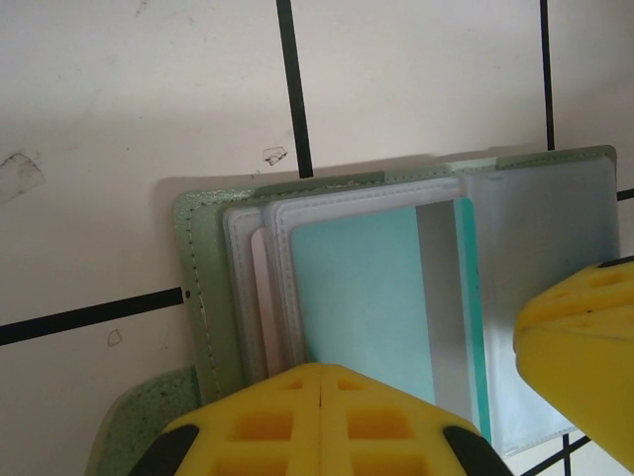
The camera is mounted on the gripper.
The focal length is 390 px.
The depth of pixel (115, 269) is 8.5 centimeters.
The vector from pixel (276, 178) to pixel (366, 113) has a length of 3.2 centimeters.
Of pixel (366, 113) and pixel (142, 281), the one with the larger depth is pixel (366, 113).
